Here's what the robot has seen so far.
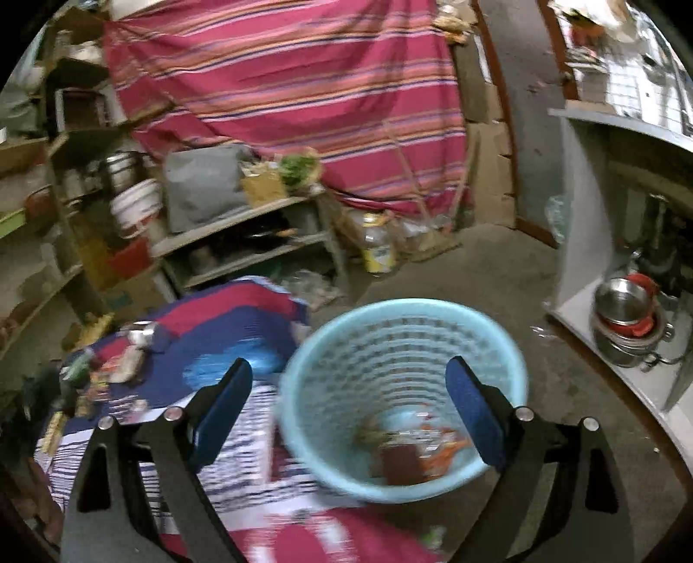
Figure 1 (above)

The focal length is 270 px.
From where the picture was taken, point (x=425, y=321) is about 34.6 centimeters away.
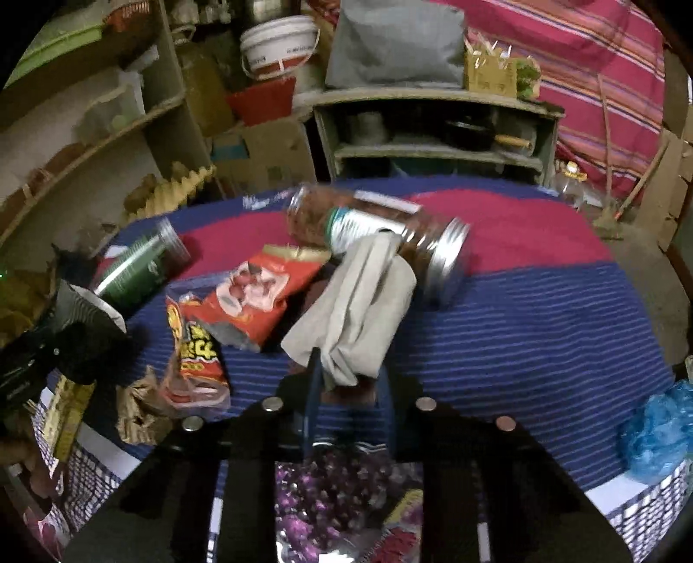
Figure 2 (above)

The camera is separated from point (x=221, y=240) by 27.1 centimeters.
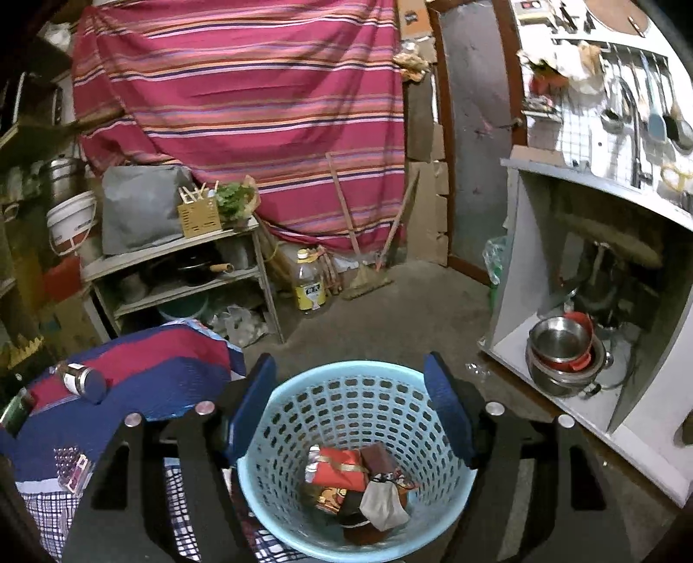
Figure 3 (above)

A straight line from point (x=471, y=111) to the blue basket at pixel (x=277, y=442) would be 164.2 centimeters long.
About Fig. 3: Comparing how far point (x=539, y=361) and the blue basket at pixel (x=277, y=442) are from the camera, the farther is point (x=539, y=361).
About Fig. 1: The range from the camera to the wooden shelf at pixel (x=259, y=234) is 103.5 centimeters.
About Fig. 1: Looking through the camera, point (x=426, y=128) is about 131.0 centimeters away.
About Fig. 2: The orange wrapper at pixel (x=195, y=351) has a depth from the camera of 16.1 centimeters.
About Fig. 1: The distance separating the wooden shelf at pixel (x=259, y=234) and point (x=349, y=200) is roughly 58.9 centimeters.
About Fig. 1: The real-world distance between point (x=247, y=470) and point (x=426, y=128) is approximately 164.8 centimeters.
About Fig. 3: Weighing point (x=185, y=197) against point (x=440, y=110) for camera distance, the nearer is point (x=185, y=197).
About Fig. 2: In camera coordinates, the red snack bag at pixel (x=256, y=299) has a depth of 17.8 centimeters.
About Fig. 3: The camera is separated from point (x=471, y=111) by 114.4 centimeters.
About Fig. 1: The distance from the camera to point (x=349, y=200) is 141.5 centimeters.
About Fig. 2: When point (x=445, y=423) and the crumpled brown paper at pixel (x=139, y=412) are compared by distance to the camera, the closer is point (x=445, y=423).
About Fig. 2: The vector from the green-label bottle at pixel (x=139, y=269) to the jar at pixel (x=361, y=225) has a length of 23.1 centimeters.
